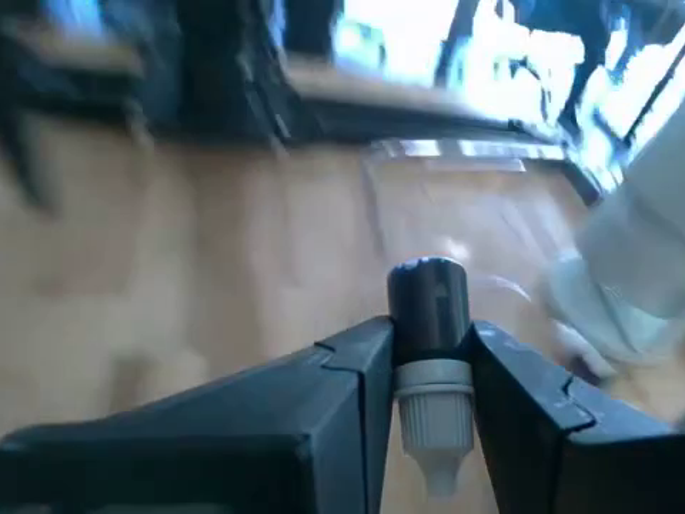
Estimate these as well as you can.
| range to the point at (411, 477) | 9.1 inches |
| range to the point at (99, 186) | 13.9 inches |
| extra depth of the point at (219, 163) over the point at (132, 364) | 5.8 inches |
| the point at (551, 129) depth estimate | 22.2 inches |
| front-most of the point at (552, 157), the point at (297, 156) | the point at (297, 156) |
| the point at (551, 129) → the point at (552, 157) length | 2.8 inches |
